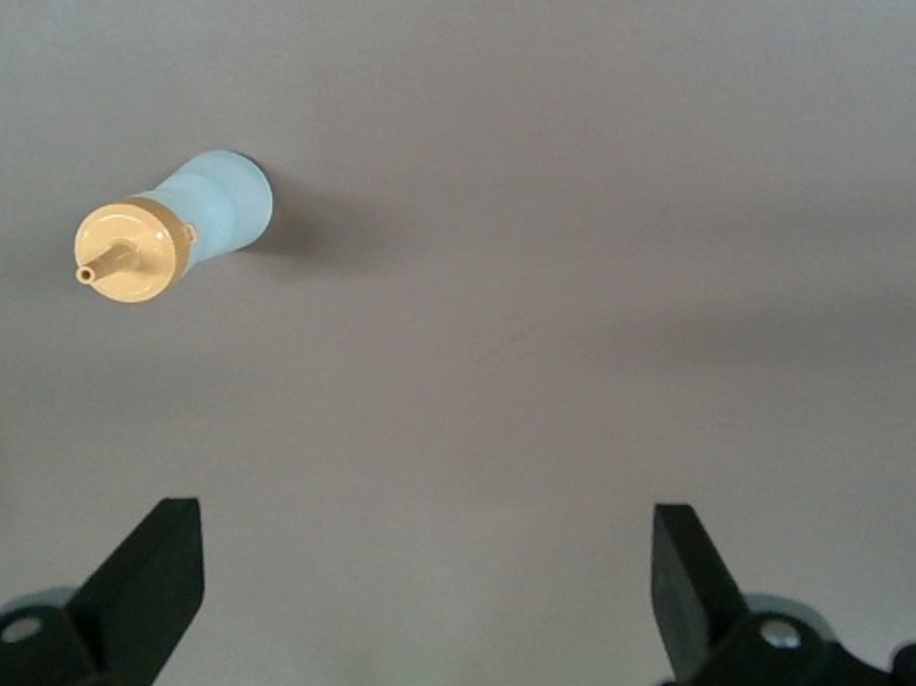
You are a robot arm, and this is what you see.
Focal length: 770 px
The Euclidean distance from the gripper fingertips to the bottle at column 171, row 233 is 27.6 cm.
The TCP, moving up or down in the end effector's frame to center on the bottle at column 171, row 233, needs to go 3.6 cm up.
